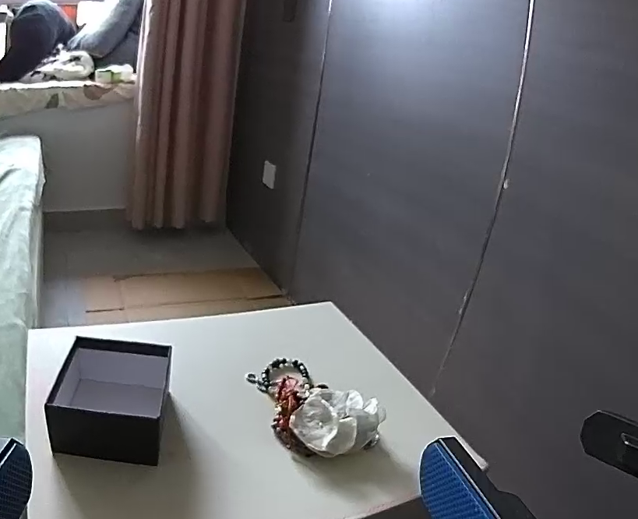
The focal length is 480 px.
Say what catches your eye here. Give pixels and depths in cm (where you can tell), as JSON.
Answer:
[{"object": "open black box", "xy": [109, 399]}, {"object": "table", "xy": [219, 509], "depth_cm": 35.2}, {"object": "grey wall", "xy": [608, 150], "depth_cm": 64.9}, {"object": "jewelry", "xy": [315, 411], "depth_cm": 44.9}]

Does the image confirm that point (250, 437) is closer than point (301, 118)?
Yes

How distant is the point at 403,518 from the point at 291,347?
26.9cm

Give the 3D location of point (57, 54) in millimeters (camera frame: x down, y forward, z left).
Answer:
(-1005, 1863, 1168)

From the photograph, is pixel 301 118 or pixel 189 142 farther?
pixel 189 142

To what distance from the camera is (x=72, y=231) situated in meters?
1.860

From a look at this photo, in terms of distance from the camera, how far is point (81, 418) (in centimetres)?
34.8

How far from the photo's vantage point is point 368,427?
0.443 m

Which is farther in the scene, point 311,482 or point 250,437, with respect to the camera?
point 250,437

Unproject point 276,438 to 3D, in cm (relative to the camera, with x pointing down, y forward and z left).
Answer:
(17.6, 45.1, 3.9)

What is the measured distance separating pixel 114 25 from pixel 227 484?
207.0 centimetres

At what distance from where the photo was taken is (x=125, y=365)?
461 millimetres

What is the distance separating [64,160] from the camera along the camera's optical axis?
1.743 meters

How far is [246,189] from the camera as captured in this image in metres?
1.947

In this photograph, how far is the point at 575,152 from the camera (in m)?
0.706

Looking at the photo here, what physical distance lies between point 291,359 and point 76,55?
6.182 ft

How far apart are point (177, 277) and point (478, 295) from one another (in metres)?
1.119

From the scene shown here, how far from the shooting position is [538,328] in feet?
2.580
